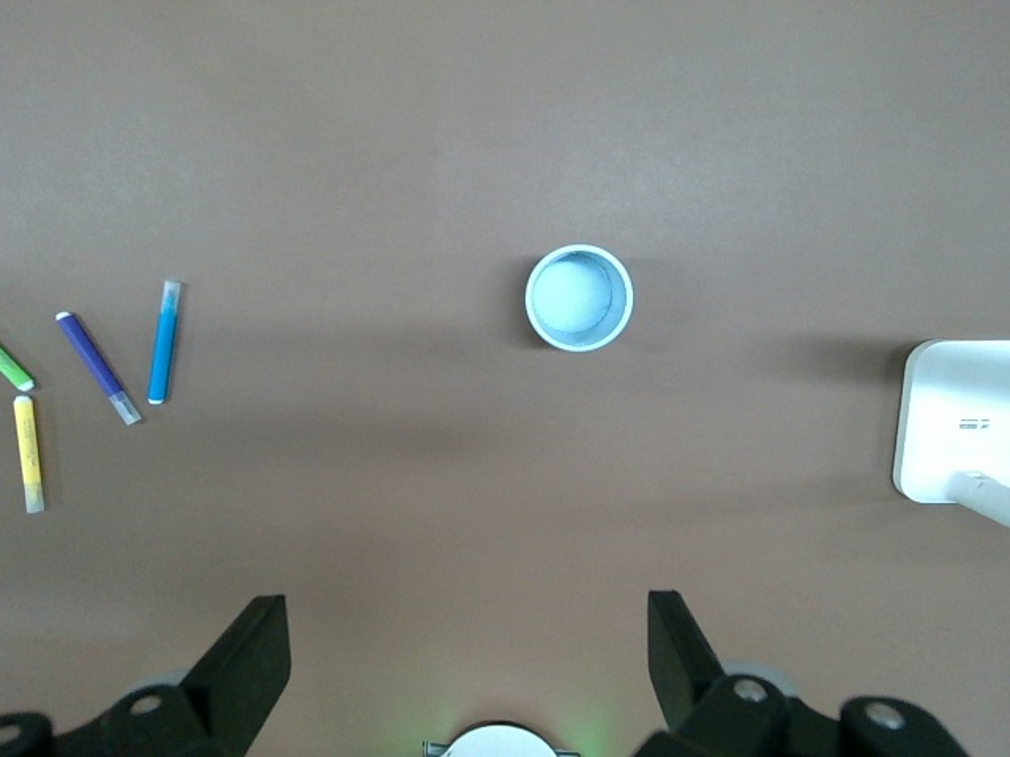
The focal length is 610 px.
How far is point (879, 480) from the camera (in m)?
0.635
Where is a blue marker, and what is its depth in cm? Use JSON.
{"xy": [68, 322], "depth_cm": 62.2}
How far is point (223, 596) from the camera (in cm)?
69.3
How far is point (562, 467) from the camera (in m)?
0.646
